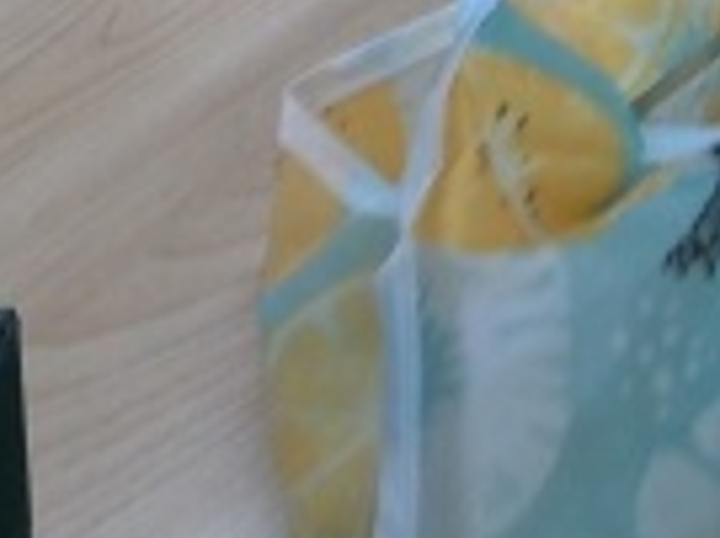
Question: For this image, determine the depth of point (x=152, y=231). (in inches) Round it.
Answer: 9 in

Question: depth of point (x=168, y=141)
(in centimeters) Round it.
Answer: 25 cm

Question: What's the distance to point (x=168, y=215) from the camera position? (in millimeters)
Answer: 239 mm

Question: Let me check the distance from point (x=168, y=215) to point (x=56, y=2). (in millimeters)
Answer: 64 mm

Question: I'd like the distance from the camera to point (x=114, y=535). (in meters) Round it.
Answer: 0.21 m

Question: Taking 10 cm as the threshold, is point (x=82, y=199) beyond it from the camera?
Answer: yes

